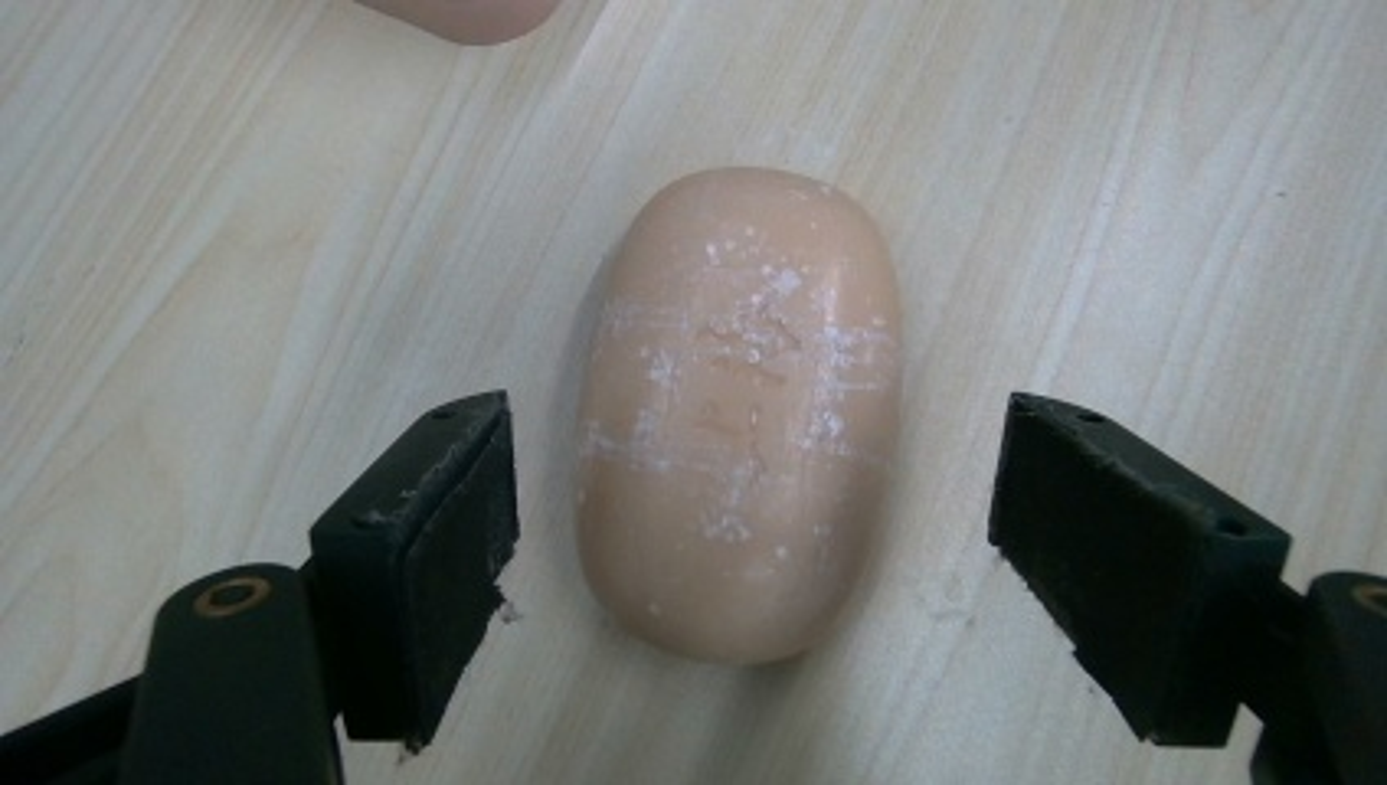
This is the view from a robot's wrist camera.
1. how far away is the soap bar from the camera in this shot
[cm] Digits only.
12.1
